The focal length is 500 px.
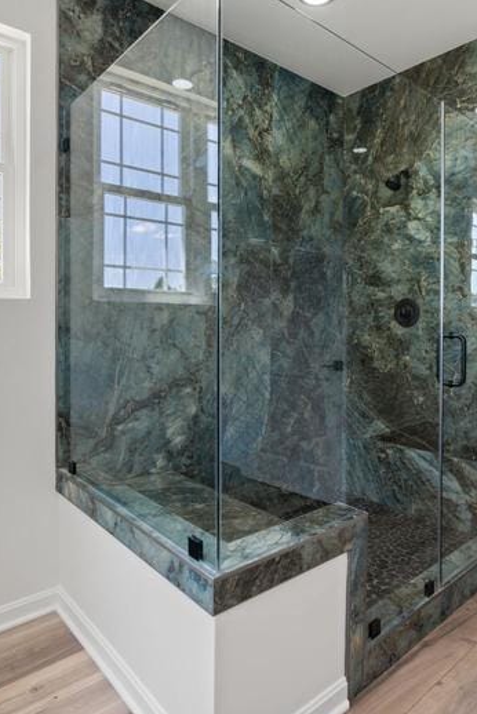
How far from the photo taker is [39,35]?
2.15m

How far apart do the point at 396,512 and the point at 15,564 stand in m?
1.98

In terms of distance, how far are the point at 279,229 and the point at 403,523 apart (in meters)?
1.77

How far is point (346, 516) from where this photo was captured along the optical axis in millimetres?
1621

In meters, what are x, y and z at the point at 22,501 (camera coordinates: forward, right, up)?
(2.26, -0.91, -0.61)

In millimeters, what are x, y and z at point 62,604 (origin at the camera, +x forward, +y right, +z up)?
(2304, -750, -1064)

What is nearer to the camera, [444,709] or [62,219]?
[444,709]

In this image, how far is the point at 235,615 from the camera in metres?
1.33

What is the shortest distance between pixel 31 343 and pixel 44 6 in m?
1.46

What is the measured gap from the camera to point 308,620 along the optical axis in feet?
4.89

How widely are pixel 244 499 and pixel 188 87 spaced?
57.5 inches

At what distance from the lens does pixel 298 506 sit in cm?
195

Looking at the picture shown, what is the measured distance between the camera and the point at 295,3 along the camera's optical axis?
2.37 m

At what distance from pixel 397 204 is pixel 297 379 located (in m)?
1.25

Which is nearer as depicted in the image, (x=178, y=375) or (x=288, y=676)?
(x=288, y=676)

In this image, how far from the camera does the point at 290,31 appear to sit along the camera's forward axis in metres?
2.47

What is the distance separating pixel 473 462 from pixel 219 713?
192 cm

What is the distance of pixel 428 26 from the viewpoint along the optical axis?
8.08 feet

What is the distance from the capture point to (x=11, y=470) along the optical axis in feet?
7.29

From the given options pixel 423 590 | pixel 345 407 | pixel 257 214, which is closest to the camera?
pixel 423 590

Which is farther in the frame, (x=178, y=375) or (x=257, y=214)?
(x=257, y=214)

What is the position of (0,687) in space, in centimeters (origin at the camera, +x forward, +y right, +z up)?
(188, -81, -114)

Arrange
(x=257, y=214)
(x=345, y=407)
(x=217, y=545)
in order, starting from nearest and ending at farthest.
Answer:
(x=217, y=545) → (x=257, y=214) → (x=345, y=407)
